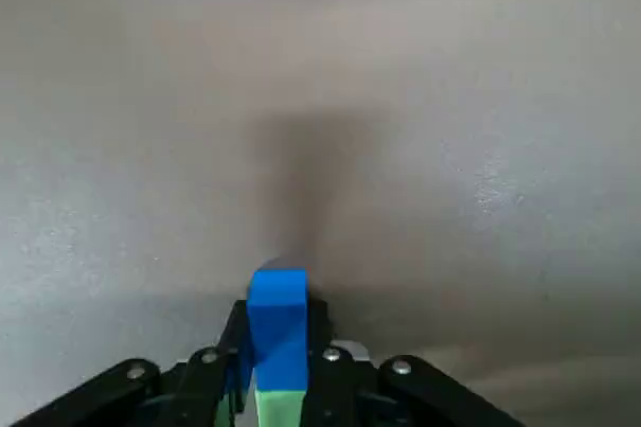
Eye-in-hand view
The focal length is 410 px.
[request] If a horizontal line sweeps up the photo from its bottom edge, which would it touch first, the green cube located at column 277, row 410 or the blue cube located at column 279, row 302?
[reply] the green cube
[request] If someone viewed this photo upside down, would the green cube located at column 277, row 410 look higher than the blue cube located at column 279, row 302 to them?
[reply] yes
